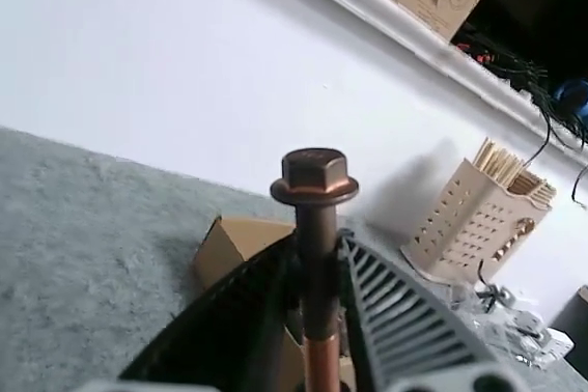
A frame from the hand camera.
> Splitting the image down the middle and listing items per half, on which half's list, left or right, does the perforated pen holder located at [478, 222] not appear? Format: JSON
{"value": "left"}
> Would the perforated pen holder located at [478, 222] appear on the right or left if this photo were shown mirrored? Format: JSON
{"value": "left"}
